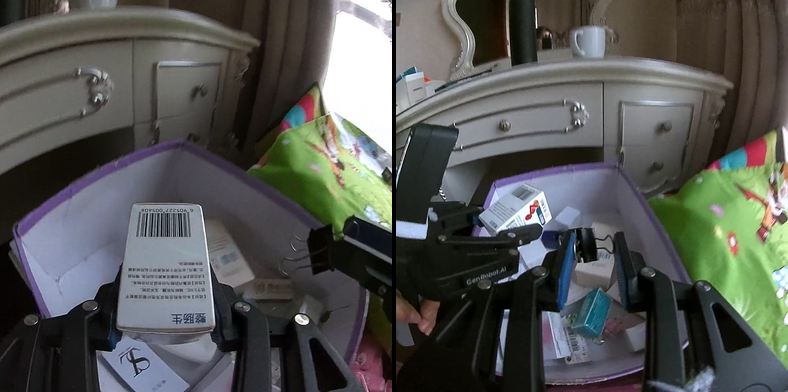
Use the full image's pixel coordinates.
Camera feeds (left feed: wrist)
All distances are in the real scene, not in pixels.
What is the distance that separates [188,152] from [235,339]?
0.26m

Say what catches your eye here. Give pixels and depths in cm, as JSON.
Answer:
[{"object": "purple-rimmed storage box", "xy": [135, 156], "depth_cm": 25.2}, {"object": "white medicine box", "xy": [167, 266], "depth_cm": 8.6}]

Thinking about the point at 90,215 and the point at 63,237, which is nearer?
the point at 63,237

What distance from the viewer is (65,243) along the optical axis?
8.15 inches

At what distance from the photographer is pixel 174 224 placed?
103mm

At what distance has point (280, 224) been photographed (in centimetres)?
23.9

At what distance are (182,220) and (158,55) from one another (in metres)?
0.30

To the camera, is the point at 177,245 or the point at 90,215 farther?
the point at 90,215

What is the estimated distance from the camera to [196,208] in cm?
11.2

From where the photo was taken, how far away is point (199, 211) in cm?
11.1

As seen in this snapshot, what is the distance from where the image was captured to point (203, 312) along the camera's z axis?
0.07 metres

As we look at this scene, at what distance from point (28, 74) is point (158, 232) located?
270 millimetres

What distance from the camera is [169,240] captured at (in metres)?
0.10

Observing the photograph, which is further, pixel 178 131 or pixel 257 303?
pixel 178 131

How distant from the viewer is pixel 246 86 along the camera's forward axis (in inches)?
20.26

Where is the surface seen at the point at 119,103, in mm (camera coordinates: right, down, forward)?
(-119, -153, 294)

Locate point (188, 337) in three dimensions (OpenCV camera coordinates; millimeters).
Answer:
(-1, 60, 73)

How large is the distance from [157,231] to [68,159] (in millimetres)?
341
